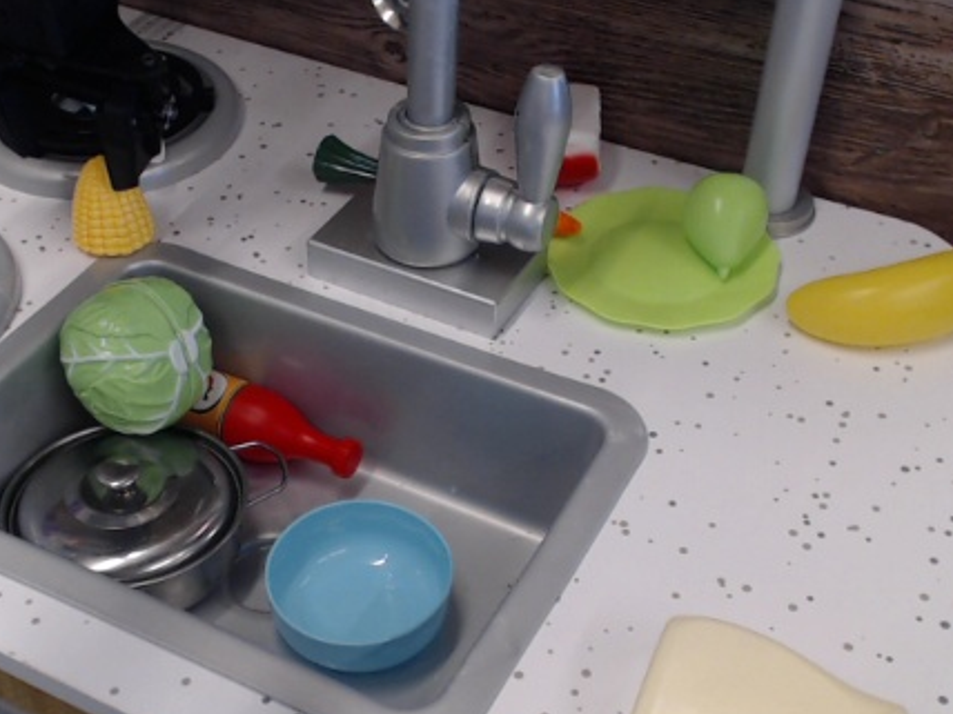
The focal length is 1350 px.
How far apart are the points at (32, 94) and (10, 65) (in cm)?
3.5
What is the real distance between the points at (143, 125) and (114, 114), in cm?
1.4
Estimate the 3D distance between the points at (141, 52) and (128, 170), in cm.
5.4
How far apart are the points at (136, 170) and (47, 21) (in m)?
0.07
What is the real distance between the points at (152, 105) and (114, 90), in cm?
1.8
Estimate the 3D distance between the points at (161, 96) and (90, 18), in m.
0.04
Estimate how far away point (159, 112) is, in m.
0.53
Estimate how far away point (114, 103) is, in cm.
52.9
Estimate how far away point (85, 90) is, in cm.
54.1
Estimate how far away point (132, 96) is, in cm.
52.9
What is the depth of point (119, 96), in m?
0.53
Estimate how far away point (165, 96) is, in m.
0.54
